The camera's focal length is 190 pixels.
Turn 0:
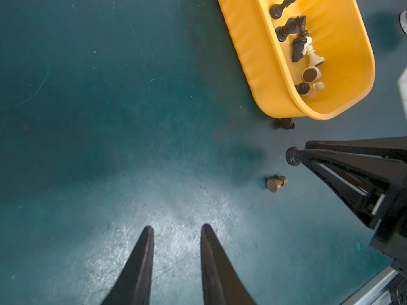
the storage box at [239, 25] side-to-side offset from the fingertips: 0.07 meters to the right.
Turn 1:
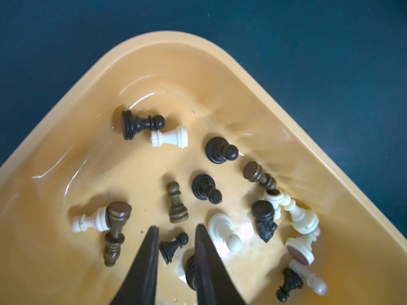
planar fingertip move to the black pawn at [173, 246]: 0.00 meters to the left, then 0.05 meters down.
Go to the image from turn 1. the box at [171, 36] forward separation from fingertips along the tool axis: 0.04 meters.
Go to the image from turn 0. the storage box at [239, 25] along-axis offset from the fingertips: 0.19 meters.
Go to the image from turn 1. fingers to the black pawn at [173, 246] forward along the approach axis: 0.03 meters.
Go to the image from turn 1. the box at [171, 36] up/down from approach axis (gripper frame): 0.08 meters up.
